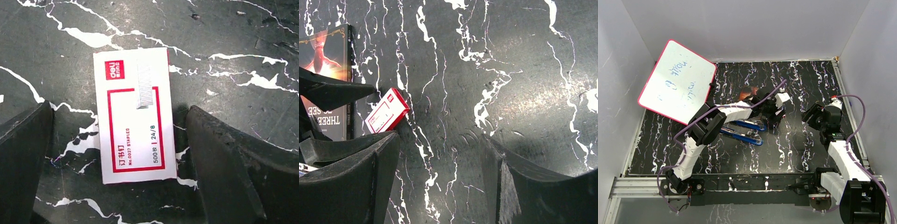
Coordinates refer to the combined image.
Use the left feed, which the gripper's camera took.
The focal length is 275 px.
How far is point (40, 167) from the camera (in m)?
0.132
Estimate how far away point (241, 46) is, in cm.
15.4
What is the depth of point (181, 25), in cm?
15.5
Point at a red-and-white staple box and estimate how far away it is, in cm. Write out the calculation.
Pixel: (137, 145)
Opposite edges: (129, 50), (140, 181)
Apparent span = √((140 - 129)² + (181 - 50)²) = 131 px
True span ≈ 6.8 cm
Distance = focal length × true span / apparent span = 275 × 6.8 / 131 = 14.3 cm
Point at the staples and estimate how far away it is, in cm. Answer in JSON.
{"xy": [145, 87], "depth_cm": 14.3}
